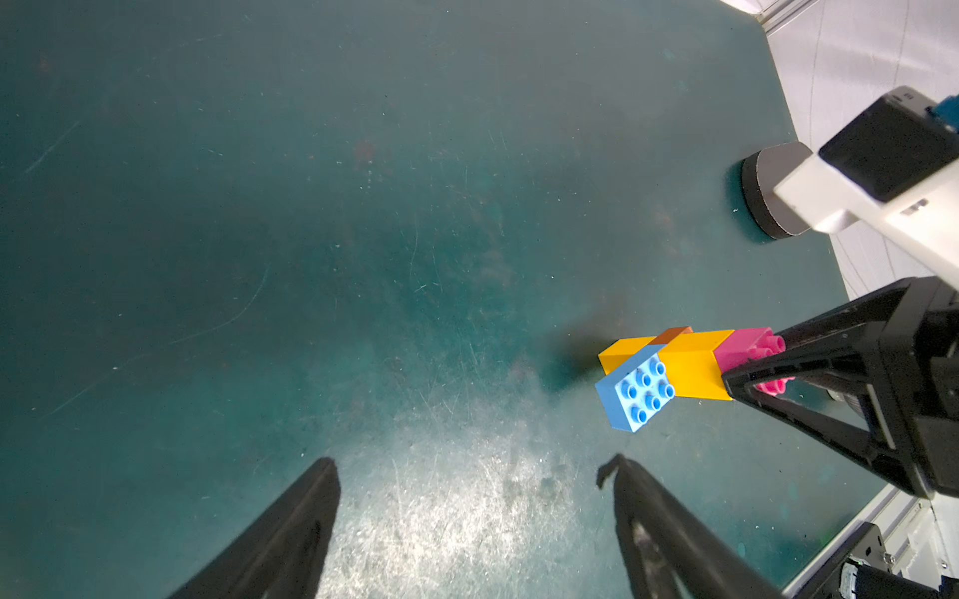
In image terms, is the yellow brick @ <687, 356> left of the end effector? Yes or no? no
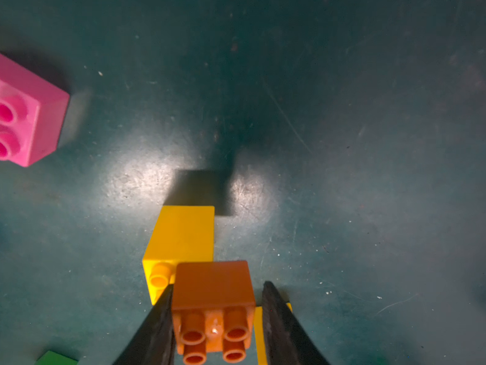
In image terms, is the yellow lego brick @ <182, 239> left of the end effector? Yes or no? yes
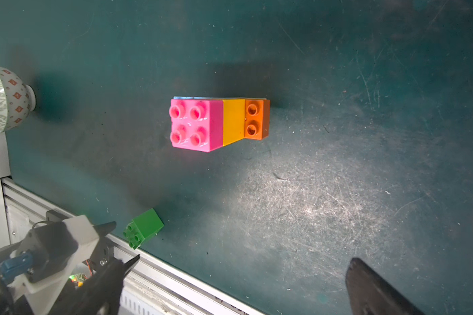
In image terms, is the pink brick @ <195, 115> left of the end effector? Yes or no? yes
